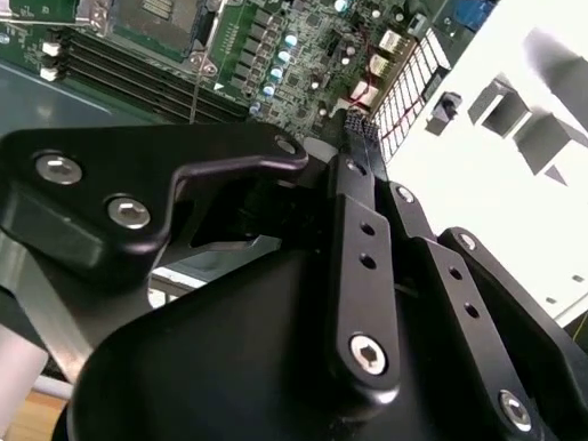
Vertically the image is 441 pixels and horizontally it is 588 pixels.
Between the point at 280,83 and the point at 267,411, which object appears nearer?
the point at 267,411

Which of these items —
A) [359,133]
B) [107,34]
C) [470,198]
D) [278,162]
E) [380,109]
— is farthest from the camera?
[470,198]

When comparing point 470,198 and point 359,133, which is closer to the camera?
point 359,133

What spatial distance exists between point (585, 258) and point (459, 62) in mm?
374

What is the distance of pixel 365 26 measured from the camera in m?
0.31

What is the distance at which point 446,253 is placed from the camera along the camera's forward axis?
0.359 feet

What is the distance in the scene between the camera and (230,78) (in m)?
0.34

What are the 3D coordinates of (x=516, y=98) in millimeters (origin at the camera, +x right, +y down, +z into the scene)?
(164, -90, 325)

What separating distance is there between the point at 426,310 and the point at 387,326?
0.02 meters

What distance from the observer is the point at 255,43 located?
12.51 inches

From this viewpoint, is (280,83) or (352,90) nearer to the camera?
(352,90)

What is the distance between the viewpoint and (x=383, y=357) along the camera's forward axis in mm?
71

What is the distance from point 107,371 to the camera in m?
0.06

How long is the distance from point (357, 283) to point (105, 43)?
0.32 metres

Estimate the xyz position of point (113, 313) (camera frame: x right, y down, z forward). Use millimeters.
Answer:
(-29, 15, 73)

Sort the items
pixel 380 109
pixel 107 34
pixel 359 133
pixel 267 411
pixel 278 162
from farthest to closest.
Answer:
pixel 107 34
pixel 380 109
pixel 359 133
pixel 278 162
pixel 267 411

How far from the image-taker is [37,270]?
74 mm

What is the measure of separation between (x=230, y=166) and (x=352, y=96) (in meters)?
0.23

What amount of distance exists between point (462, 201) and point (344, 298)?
0.37 meters

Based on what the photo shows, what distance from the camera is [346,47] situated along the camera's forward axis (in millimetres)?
315

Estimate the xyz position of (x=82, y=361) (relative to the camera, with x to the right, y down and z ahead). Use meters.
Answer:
(-0.031, 0.021, 0.069)

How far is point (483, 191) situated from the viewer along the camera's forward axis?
40.6 cm

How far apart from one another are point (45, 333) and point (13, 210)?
2.1 centimetres
